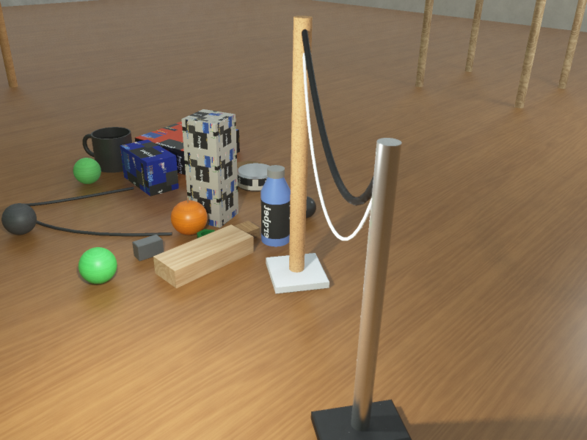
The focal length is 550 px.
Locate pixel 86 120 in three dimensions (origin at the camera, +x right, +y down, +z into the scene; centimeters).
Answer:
(-59.8, -28.8, 160.6)

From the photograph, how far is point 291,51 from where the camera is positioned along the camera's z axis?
260.8 cm

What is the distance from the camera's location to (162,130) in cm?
135.1

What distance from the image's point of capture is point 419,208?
1.13 m

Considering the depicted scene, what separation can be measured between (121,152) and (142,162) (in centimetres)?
10.6

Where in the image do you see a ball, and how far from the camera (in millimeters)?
[97, 265], 833 millimeters

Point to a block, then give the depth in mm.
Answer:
(202,255), 886 mm

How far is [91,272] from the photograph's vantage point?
833mm

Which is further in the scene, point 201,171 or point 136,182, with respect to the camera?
point 136,182

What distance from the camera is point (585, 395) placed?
26.48 inches

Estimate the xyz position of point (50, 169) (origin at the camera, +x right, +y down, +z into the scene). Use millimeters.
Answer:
(-557, -115, 1273)

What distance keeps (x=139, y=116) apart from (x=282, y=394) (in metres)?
1.20

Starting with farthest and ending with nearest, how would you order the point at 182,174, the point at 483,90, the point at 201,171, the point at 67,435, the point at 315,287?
1. the point at 483,90
2. the point at 182,174
3. the point at 201,171
4. the point at 315,287
5. the point at 67,435

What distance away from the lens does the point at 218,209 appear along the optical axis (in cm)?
101.9

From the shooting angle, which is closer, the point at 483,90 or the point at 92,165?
the point at 92,165

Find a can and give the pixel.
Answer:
(252, 177)

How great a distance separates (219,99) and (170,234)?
0.94m

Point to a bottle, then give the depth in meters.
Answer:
(275, 208), 0.945 meters

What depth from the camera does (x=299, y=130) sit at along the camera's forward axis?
771 millimetres

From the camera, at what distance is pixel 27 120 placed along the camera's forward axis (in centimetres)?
159.5

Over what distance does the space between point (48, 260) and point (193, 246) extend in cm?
24.6
